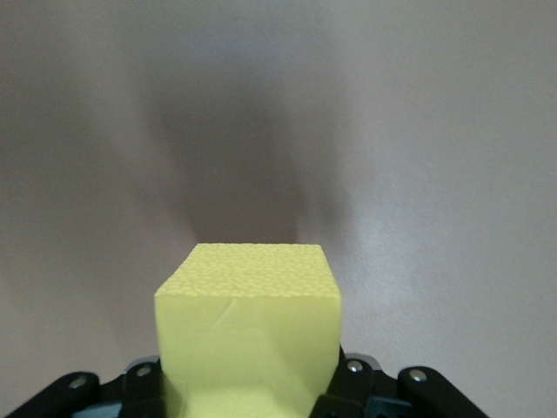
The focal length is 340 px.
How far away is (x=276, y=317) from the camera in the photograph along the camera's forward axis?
10.7cm

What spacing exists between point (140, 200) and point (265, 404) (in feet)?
0.541

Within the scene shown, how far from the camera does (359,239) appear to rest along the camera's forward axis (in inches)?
8.62

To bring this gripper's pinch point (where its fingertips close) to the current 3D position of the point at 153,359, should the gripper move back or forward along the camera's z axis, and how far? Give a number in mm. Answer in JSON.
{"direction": "back", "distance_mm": 45}

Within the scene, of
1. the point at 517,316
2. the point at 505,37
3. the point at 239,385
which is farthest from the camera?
the point at 517,316

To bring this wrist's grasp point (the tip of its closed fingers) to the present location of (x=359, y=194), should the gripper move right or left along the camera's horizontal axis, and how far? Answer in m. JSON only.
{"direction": "right", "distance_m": 0.061}

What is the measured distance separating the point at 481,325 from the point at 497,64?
0.163 metres

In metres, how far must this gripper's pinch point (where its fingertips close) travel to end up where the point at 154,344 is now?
0.120

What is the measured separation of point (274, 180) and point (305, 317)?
0.125m

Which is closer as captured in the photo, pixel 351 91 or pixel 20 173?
pixel 351 91

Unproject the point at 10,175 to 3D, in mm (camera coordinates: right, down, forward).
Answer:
(-191, -25, 235)

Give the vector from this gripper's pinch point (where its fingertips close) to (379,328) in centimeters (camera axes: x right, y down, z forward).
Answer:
(7.7, 2.0, 6.3)

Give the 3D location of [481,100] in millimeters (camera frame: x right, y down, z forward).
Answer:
(120, -66, 200)

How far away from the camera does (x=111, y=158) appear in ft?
0.744

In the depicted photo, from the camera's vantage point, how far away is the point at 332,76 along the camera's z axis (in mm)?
206

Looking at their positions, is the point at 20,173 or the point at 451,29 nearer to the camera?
the point at 451,29

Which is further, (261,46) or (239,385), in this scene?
(261,46)

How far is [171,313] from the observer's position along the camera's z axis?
10.6 cm

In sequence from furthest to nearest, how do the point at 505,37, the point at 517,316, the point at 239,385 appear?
the point at 517,316 > the point at 505,37 > the point at 239,385

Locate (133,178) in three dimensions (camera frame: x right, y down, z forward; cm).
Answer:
(-10.0, -2.2, 22.7)

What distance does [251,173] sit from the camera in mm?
220

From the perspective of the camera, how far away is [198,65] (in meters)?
0.213

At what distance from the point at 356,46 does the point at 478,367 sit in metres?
0.223

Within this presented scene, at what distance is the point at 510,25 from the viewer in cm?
19.2

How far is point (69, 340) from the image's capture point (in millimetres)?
250

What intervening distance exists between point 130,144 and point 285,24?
12.7 cm

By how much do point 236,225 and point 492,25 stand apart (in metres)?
0.195
